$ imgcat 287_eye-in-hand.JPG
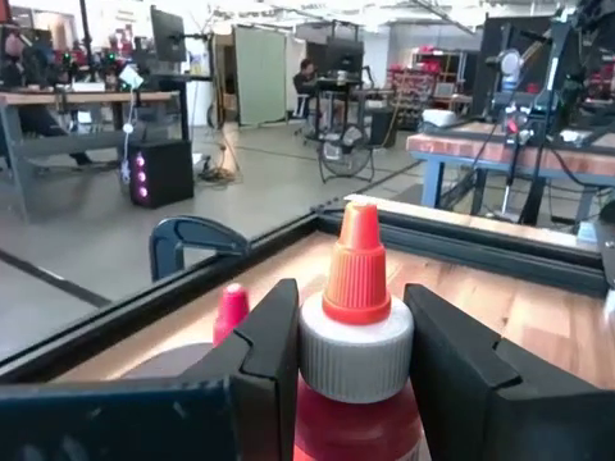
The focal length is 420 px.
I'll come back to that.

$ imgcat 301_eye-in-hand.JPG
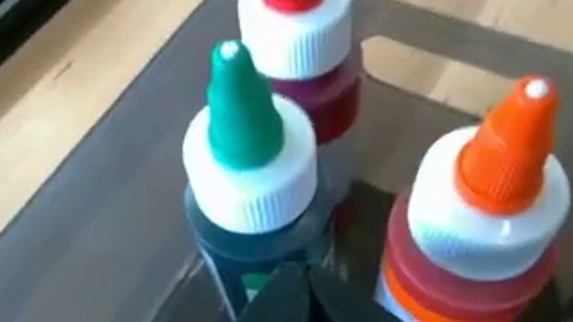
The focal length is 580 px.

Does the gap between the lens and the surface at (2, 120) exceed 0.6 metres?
no
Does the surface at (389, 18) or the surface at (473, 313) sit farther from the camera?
the surface at (389, 18)
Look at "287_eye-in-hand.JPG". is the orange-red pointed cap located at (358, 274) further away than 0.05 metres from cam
yes
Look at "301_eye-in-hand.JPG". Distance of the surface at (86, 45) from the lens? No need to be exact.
0.3 metres
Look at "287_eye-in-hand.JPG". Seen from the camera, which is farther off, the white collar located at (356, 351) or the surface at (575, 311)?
the surface at (575, 311)
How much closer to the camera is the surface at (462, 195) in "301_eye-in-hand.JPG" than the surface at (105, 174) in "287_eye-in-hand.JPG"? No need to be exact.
3.7 metres
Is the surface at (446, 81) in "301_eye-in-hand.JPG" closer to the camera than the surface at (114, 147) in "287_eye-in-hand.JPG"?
yes
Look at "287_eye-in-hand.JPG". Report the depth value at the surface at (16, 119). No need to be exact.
2.7 metres
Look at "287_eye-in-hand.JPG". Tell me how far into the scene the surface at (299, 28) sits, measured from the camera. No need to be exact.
5.4 metres
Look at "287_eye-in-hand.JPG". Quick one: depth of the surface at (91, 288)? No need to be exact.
2.1 metres
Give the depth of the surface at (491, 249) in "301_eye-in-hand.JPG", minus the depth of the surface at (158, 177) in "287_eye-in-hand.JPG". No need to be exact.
-3.1 metres
